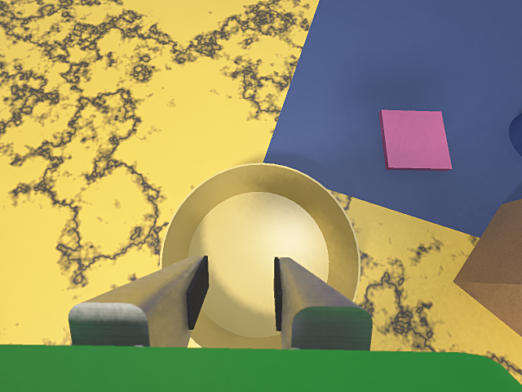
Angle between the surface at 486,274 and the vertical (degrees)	0
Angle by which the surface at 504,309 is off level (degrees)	90
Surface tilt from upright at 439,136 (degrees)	90
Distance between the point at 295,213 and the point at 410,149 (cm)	14.1
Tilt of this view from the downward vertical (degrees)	16
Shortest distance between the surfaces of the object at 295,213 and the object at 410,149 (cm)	9.2
